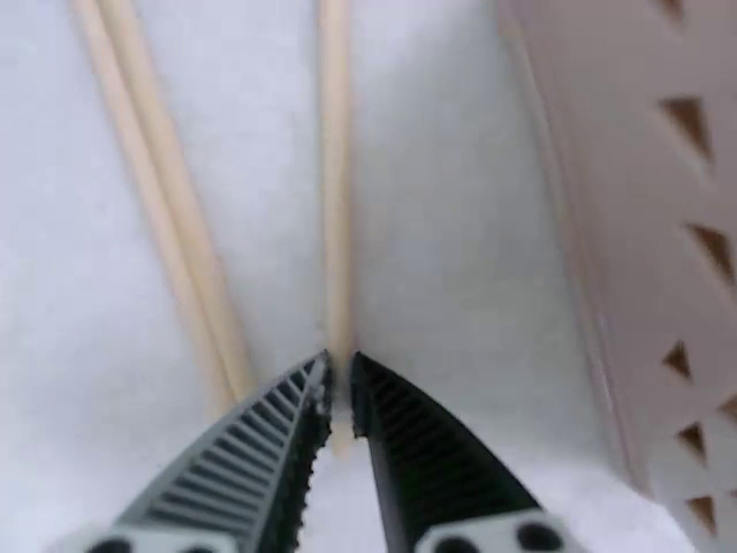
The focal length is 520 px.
What's the depth of the spot at pixel column 179, row 528 in this frame? Tell me briefly.
Answer:
Approximately 0.077 meters.
How far apart, point to point, are the spot at pixel column 232, row 166 and the spot at pixel column 175, row 281? Tell me briefly.
Answer:
Roughly 0.031 meters.
How far away does the spot at pixel column 355, row 317 sit from the point where this was shot? Answer in a sentence.
Answer:
The spot at pixel column 355, row 317 sits about 0.128 meters away.
Depth estimate for the spot at pixel column 175, row 281, please. Answer in a sentence.
Answer:
I'd say 0.125 meters.
What's farther from the viewpoint: the spot at pixel column 359, row 468 or the spot at pixel column 5, row 80? Answer in a sentence.
Answer:
My answer is the spot at pixel column 359, row 468.
From the camera, how far is the spot at pixel column 232, row 166? Tell me briefly.
Answer:
Maybe 0.120 meters.
